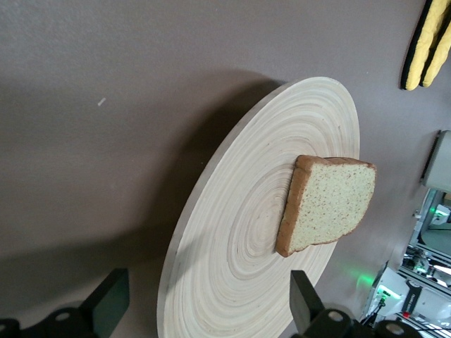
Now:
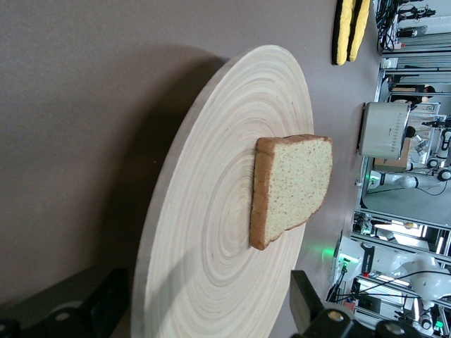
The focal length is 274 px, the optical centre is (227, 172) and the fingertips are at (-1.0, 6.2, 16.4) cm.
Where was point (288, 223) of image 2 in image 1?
[316, 238]
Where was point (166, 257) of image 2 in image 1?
[196, 240]
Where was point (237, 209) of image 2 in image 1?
[267, 215]
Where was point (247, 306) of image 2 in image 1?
[262, 305]
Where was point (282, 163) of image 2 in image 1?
[318, 182]
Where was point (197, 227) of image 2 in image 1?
[227, 222]
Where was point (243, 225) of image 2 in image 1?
[271, 231]
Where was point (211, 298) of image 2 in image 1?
[229, 286]
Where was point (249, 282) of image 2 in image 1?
[269, 283]
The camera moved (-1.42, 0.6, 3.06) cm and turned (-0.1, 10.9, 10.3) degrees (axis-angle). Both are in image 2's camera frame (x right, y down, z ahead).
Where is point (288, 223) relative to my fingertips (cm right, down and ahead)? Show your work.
In image 1: (316, 238)
Lens distortion: small
Corrected for the turn = (316, 238) rotated by (0.1, -10.9, -10.3) degrees = (271, 223)
Disparity in x = 271 - 288 = -17 px
Pixels from centre = 271 - 227 = 44 px
Depth = (focal length * move right - pixels from centre * move ahead) / disparity = (274 * (-1.42) - 44 * 3.06) / (-17) = (-389.08 - 134.64) / (-17) = -523.72 / (-17) = 30.8 cm
Right of the camera = (x - centre x) * depth / focal length = (288 - 227) * 30.8 / 274 = 6.9 cm
Down from the camera = (y - centre y) * depth / focal length = (223 - 172) * 30.8 / 274 = 5.7 cm
Offset = (right, down, depth) - fingertips = (6.9, 5.7, 30.8) - (-1.0, 6.2, 16.4) = (7.9, -0.5, 14.4) cm
Would the fingertips close on that exact spot? no
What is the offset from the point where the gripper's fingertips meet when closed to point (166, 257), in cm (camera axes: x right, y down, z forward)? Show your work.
In image 1: (196, 240)
Lens distortion: small
Corrected for the turn = (196, 240) rotated by (0.1, -10.9, -10.3) degrees = (155, 251)
Disparity in x = 155 - 166 = -11 px
Pixels from centre = 155 - 227 = -72 px
Depth = (focal length * move right - pixels from centre * move ahead) / disparity = (274 * (-1.42) - (-72) * 3.06) / (-11) = (-389.08 - (-220.32)) / (-11) = -168.76 / (-11) = 15.3 cm
Right of the camera = (x - centre x) * depth / focal length = (166 - 227) * 15.3 / 274 = -3.4 cm
Down from the camera = (y - centre y) * depth / focal length = (257 - 172) * 15.3 / 274 = 4.7 cm
Offset = (right, down, depth) - fingertips = (-3.4, 4.7, 15.3) - (-1.0, 6.2, 16.4) = (-2.4, -1.5, -1.1) cm
Would the fingertips close on that exact spot? maybe
